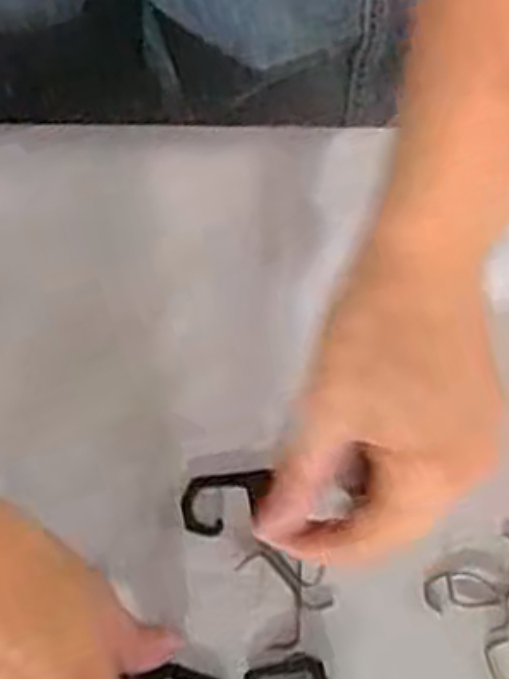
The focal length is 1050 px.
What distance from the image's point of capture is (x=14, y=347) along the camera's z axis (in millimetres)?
449

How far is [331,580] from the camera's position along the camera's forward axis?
0.402 meters

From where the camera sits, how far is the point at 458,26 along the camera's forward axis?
303 mm

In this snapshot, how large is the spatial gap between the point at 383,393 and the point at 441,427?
0.021 m

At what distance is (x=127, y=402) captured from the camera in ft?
1.433

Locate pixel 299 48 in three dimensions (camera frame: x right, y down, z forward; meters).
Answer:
(0.021, -0.136, 0.492)

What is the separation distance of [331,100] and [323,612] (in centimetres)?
27.7

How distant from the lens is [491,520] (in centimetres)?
40.4

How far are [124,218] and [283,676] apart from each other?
0.203m

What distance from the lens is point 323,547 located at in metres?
0.355

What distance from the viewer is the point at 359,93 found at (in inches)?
21.64

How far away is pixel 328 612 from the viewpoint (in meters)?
0.399

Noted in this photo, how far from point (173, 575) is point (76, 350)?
0.340ft

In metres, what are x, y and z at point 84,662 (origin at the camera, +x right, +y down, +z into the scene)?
(-0.051, 0.099, 0.330)

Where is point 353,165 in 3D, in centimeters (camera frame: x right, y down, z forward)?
(4.4, -7.6, 45.4)

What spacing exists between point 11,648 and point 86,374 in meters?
0.144

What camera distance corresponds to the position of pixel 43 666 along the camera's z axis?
1.062ft

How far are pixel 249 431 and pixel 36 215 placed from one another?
13.6 centimetres
